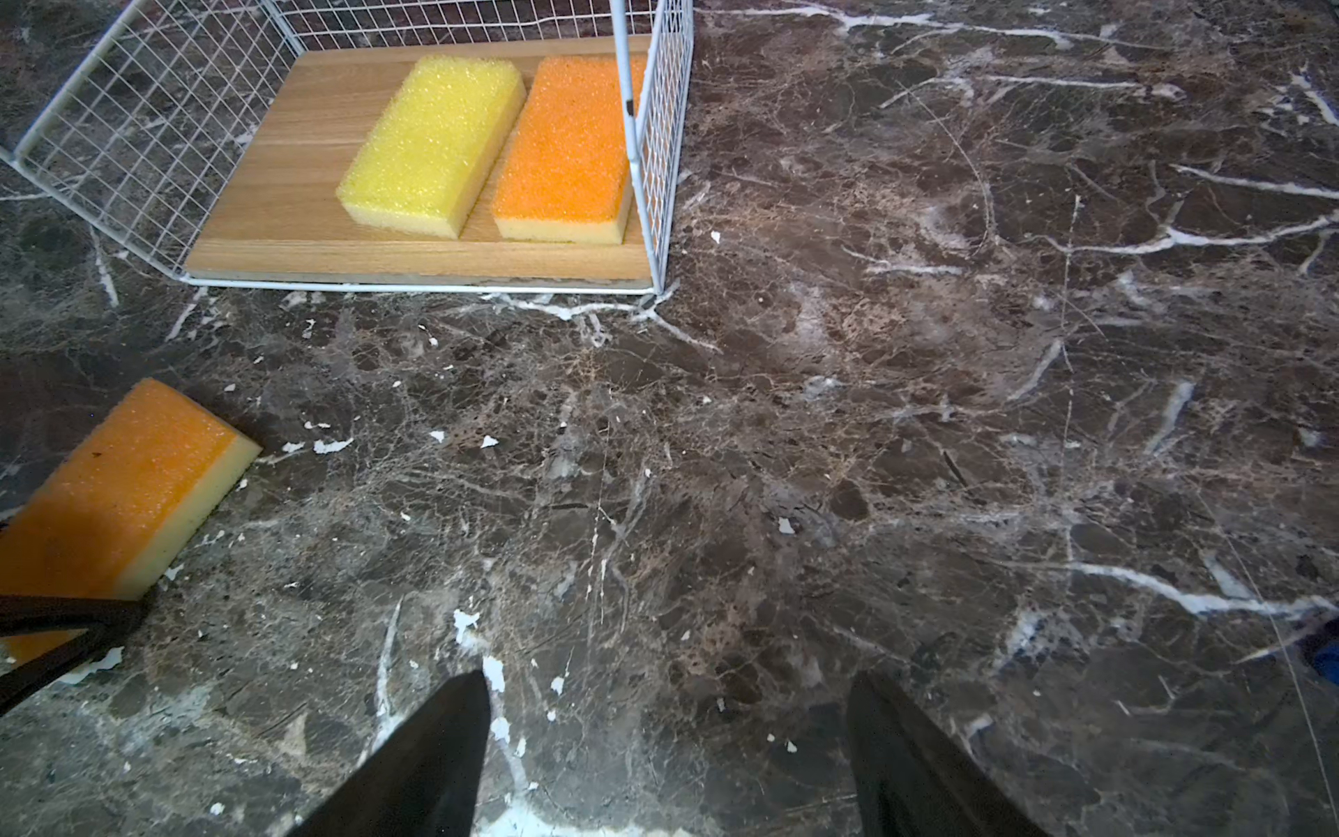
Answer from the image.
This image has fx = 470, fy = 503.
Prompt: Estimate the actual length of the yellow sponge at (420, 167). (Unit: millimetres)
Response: ~118 mm

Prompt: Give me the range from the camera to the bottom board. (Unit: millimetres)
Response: ~287 mm

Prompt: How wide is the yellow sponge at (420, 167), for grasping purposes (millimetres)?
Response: ~74 mm

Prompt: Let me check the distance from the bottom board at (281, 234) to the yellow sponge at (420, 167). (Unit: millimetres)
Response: ~102 mm

